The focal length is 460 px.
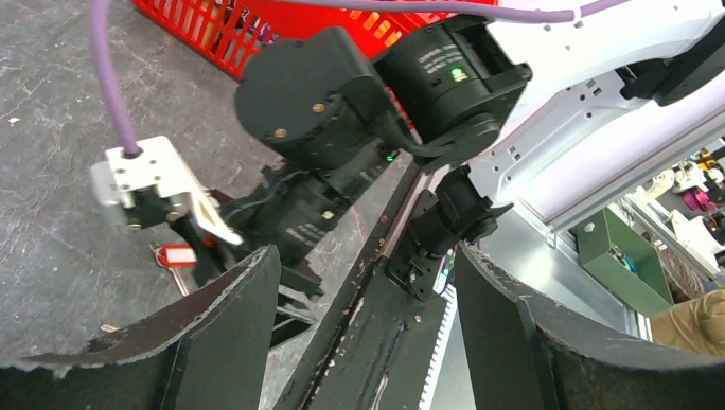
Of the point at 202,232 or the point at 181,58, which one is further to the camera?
the point at 181,58

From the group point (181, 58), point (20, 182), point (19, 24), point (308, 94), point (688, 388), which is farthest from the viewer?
point (181, 58)

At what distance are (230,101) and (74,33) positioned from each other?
7.26 inches

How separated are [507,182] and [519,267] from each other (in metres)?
0.307

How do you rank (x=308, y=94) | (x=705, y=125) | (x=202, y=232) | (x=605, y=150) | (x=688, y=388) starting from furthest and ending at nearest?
1. (x=605, y=150)
2. (x=705, y=125)
3. (x=202, y=232)
4. (x=308, y=94)
5. (x=688, y=388)

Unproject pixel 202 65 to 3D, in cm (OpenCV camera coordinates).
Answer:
(-21.2, -18.6, 60.6)

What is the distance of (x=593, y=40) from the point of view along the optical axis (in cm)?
29.6

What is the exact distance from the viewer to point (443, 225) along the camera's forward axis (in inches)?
23.84

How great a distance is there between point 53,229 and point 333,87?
0.318 m

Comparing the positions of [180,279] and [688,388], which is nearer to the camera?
[688,388]

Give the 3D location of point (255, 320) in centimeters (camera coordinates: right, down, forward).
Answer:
(-2.7, 3.0, 11.9)

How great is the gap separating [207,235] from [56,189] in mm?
238

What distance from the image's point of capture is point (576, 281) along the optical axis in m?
0.862

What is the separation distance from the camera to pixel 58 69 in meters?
0.480

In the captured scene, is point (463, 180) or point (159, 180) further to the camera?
point (463, 180)

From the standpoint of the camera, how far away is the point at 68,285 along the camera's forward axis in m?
0.377

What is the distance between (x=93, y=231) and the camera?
0.411m

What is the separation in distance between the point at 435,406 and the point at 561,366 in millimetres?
500

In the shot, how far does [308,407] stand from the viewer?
437mm

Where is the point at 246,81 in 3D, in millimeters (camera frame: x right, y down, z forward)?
(-58, -62, 229)

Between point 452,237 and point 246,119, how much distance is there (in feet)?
1.412

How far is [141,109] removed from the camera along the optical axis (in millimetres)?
513

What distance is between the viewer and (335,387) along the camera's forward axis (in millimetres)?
462
